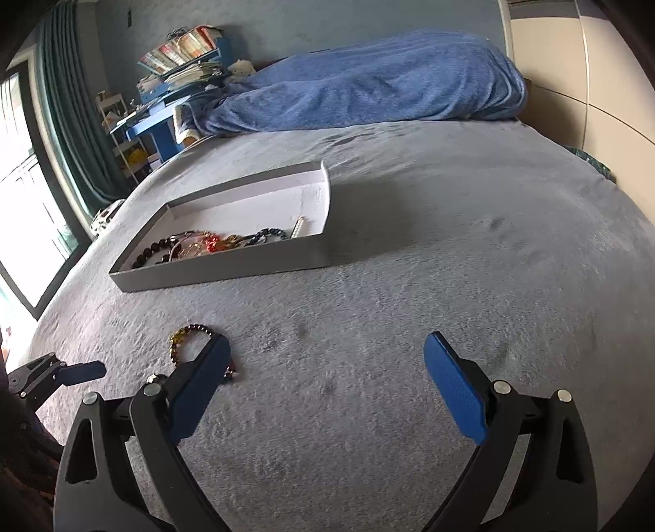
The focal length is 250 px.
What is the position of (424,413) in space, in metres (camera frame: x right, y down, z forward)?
(0.059, 0.085, 0.122)

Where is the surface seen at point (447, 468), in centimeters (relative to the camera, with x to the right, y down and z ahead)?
(6.7, 10.9, 9.3)

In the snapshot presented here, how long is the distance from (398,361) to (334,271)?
0.332 ft

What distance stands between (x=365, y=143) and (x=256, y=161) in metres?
0.25

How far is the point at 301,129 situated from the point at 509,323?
2.814ft

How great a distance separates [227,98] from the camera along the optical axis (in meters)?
0.83

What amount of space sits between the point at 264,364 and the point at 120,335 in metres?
0.19

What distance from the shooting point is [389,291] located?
0.640 ft

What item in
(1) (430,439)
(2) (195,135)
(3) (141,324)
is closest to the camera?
(1) (430,439)

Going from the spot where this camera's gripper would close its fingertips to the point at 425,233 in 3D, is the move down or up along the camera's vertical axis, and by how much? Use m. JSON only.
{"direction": "up", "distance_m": 0.072}

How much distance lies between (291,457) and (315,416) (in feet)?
0.10

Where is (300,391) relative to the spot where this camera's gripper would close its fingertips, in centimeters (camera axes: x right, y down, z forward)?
(-1.6, 4.3, 1.9)

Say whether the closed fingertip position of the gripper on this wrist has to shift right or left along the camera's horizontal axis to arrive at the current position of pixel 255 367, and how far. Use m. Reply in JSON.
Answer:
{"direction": "left", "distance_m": 0.050}

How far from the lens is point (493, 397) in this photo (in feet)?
0.20

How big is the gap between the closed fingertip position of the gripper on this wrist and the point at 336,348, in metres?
0.04

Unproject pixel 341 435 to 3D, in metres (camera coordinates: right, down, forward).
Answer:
(0.010, 0.096, 0.122)

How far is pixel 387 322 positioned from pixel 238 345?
0.11 metres

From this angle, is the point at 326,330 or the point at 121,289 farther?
the point at 121,289

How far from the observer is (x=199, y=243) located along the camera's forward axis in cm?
30.2

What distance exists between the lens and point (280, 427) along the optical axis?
13.1 cm

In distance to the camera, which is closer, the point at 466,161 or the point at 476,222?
the point at 476,222

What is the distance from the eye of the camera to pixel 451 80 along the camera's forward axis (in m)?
0.56

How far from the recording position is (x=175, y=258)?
29.2cm

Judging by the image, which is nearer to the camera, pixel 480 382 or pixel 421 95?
pixel 480 382

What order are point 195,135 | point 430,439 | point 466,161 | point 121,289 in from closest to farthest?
point 430,439, point 121,289, point 466,161, point 195,135

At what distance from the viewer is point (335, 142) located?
1.703 feet

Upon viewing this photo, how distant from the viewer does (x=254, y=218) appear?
321 millimetres
